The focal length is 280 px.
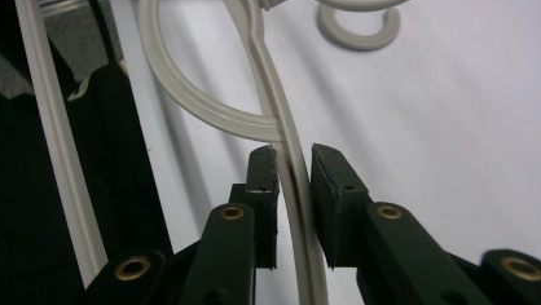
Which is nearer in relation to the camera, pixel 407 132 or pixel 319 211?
pixel 319 211

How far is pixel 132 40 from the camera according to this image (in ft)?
0.712

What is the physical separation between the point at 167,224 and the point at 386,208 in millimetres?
132

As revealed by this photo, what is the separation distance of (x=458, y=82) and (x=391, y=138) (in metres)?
0.071

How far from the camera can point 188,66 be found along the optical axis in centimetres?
20.8

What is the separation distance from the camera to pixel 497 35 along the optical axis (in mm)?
215

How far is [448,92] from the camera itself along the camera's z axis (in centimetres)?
19.8

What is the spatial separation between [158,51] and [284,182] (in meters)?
0.068

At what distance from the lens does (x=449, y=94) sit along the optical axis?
0.646ft

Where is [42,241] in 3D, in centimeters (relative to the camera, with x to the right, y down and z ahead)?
(-14.8, 5.8, 18.0)

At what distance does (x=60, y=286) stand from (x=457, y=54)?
0.315 meters

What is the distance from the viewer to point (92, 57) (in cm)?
93.0

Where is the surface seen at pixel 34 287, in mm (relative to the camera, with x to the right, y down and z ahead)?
(-139, 80, 163)

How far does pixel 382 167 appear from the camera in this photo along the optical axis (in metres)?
0.178

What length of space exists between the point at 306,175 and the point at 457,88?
0.556ft

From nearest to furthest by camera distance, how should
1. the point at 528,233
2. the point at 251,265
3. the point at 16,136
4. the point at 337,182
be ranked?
the point at 251,265 < the point at 337,182 < the point at 528,233 < the point at 16,136

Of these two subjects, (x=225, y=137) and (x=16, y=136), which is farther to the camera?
(x=16, y=136)

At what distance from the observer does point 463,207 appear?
0.169m

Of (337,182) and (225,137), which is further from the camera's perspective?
(225,137)

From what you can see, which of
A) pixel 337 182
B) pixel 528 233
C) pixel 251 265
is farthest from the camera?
pixel 528 233

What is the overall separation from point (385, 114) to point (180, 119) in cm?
14.0

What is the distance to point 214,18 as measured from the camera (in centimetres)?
22.4

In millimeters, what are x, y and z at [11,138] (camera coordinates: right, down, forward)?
(-205, -11, 219)
